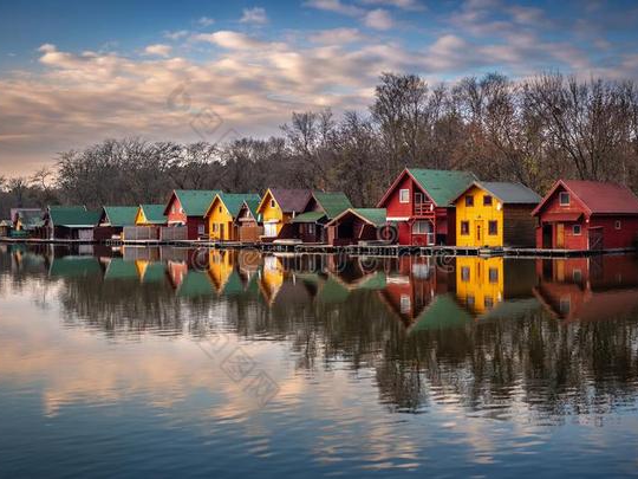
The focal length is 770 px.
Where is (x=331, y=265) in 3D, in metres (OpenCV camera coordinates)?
(0.82, 1.71, 50.81)

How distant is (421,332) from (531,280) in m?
16.2

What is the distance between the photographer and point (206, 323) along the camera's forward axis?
80.0ft

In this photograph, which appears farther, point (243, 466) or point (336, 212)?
point (336, 212)

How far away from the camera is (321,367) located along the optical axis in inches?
671

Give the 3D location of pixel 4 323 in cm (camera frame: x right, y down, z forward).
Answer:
(-1039, 277, 2563)

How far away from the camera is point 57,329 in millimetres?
23906

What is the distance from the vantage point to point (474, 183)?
204 ft

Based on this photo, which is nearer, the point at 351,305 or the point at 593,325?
the point at 593,325

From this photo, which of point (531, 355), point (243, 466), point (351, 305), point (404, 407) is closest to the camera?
point (243, 466)

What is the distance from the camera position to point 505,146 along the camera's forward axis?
246 ft

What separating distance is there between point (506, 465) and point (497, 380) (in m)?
5.00

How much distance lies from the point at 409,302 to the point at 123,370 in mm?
13809

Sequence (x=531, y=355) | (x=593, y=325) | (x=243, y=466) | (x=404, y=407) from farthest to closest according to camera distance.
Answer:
(x=593, y=325) > (x=531, y=355) > (x=404, y=407) > (x=243, y=466)

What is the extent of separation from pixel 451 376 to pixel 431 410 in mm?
2701

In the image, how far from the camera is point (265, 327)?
23372 mm

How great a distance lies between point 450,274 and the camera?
132 ft

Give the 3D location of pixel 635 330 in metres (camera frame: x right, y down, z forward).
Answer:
(8.75, 2.52, 21.36)

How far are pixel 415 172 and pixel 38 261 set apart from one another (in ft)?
105

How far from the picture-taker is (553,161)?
74205 millimetres

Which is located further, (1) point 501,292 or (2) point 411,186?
(2) point 411,186

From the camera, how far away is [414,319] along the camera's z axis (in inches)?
945

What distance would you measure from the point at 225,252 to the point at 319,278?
33388mm
